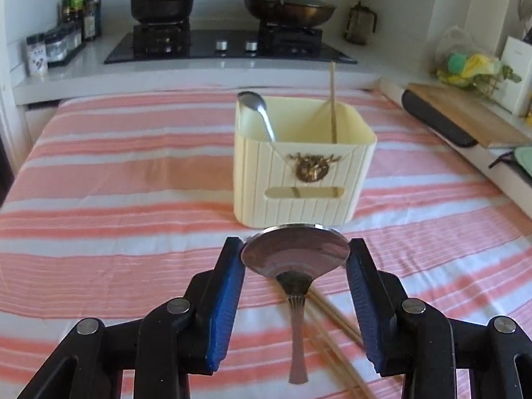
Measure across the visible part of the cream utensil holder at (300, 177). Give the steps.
Actual span ≈ 15.6 cm
Opposite edges: (234, 162), (369, 162)
Span in pixels = 369 − 234 = 135 px
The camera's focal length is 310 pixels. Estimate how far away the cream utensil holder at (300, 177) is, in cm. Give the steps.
Depth = focal length × actual span / span in pixels = 310 × 15.6 / 135 = 35.8 cm
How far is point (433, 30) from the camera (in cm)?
94.7
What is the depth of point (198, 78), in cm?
71.1
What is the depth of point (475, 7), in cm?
90.8
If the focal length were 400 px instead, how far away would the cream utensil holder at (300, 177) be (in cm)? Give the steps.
Depth = focal length × actual span / span in pixels = 400 × 15.6 / 135 = 46.2 cm
